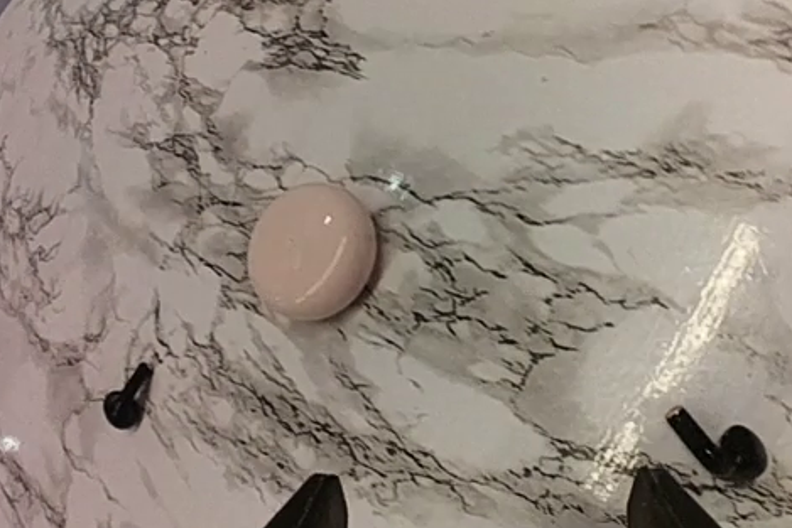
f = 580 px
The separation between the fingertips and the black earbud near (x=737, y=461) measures 0.080 metres.
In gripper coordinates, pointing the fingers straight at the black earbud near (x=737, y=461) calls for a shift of 0.067 metres to the right and 0.033 metres down.
